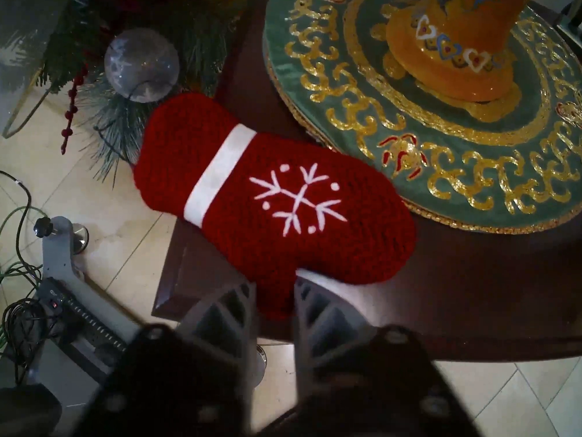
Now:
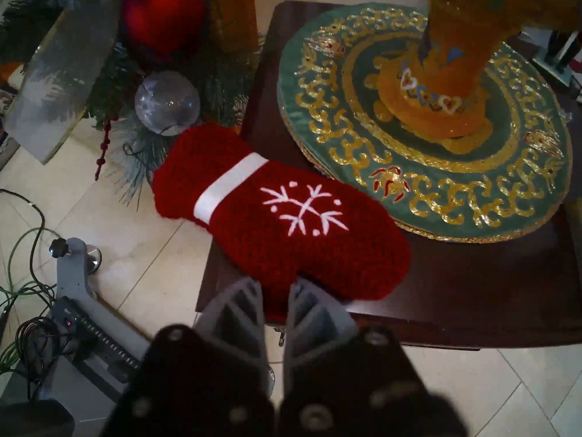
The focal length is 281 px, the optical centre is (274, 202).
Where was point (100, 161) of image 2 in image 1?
[66, 132]
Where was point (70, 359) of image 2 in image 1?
[56, 342]
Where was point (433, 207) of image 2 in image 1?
[457, 186]
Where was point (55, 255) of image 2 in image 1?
[39, 235]
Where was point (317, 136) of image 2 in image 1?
[311, 93]
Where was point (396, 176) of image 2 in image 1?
[411, 147]
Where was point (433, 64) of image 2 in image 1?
[457, 9]
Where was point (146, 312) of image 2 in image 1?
[135, 293]
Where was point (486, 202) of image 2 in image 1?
[519, 183]
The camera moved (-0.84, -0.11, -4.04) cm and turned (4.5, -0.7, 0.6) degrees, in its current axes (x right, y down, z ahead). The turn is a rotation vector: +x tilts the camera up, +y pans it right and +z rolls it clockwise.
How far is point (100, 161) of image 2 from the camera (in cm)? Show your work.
Match in image 1: (66, 132)
Lens distortion: too large to triangulate
Depth by eye ~ 31.6 cm
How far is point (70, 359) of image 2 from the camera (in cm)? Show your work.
Match in image 1: (56, 342)
Lens distortion: too large to triangulate
Depth by eye ~ 60.7 cm
